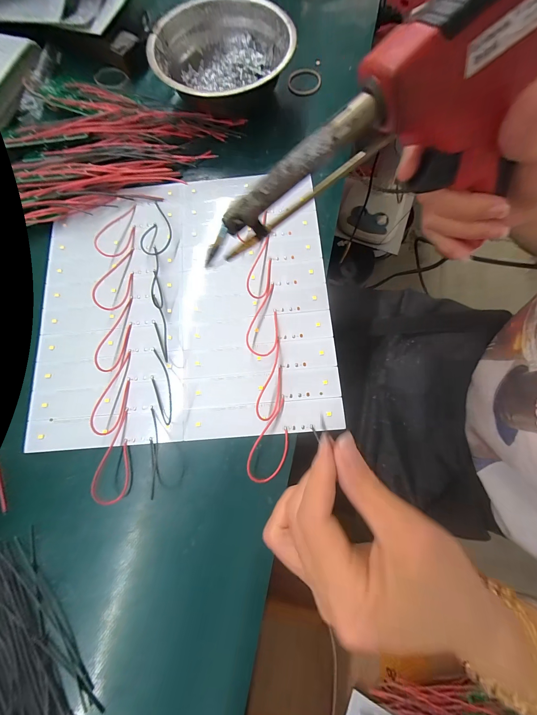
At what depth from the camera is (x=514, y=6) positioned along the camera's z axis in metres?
0.102

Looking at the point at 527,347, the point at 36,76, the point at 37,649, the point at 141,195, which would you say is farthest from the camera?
the point at 36,76

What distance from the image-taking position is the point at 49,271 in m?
0.237

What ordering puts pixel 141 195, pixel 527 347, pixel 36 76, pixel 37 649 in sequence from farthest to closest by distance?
pixel 36 76
pixel 141 195
pixel 527 347
pixel 37 649

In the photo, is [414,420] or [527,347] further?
[414,420]

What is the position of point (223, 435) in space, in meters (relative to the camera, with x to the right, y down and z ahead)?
(-0.033, 0.058, 0.198)

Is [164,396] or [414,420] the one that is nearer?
[164,396]

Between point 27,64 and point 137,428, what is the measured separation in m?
0.395

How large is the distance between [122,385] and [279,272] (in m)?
0.154

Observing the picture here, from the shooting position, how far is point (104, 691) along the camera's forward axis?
166mm

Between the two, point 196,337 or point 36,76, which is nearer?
point 196,337

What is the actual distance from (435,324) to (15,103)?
526mm

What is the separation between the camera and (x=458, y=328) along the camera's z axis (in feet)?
1.060

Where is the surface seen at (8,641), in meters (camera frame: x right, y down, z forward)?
(-0.168, 0.183, 0.174)

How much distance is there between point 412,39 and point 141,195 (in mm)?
227

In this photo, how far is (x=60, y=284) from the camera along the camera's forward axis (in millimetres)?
234

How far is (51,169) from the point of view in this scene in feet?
0.824

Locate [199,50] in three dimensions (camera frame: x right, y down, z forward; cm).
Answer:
(-7.0, -31.4, 27.5)

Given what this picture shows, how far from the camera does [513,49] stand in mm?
114

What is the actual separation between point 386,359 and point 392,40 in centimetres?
28.0

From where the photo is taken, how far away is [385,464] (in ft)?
1.081

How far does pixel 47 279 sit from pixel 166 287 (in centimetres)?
10.7

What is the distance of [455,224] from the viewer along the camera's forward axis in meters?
0.186
